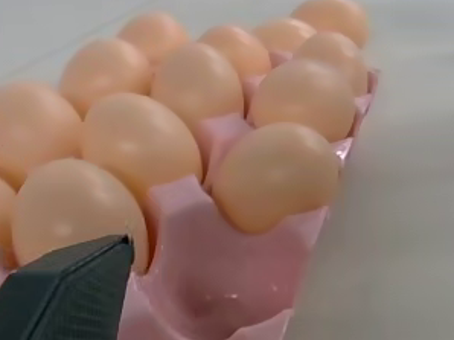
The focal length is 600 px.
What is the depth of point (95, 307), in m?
0.084
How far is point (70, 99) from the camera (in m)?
0.224
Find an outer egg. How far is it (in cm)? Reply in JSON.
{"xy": [281, 171], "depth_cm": 17.6}
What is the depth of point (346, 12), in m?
0.306
